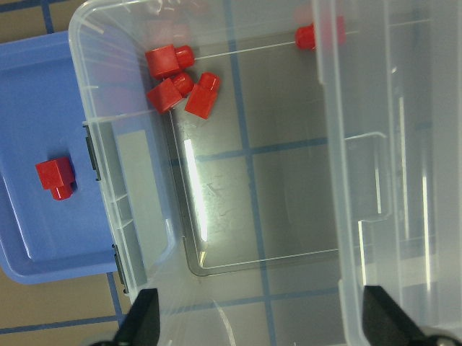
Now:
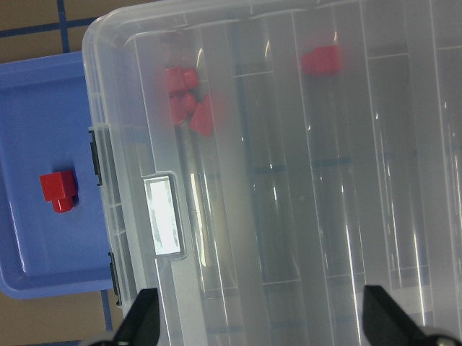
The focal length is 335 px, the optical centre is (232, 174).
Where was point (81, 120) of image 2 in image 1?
[73, 104]
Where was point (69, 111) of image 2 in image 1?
[59, 95]
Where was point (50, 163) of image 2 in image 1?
[45, 151]
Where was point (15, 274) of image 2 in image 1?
[21, 260]
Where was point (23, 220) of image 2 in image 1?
[23, 208]
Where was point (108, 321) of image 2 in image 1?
[116, 300]
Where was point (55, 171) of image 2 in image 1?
[50, 158]
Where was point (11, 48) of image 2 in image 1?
out of view
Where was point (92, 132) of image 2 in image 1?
[87, 127]
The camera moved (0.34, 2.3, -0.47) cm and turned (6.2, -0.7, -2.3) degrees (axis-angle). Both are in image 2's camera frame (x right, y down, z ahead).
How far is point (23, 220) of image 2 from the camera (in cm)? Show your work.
Match in image 1: (23, 208)
Lens distortion: small
Without the rotation = (23, 208) rotated by (-6.2, 0.7, 2.3) degrees = (24, 236)
Shift in y = 236 - 220 = 16 px
Pixels from centre = 236 - 174 = 62 px
Depth = (focal length * move down - pixels from centre * move ahead) / shift = (335 * 2.3 - 62 * (-0.47)) / 16 = (770.5 - (-29.14)) / 16 = 799.64 / 16 = 50.0 cm
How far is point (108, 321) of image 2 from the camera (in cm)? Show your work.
Match in image 1: (116, 300)
Lens distortion: small
Without the rotation = (116, 300) rotated by (-6.2, 0.7, 2.3) degrees = (109, 338)
Shift in y = 338 - 321 = 17 px
Pixels from centre = 338 - 174 = 164 px
Depth = (focal length * move down - pixels from centre * move ahead) / shift = (335 * 2.3 - 164 * (-0.47)) / 17 = (770.5 - (-77.08)) / 17 = 847.58 / 17 = 49.9 cm
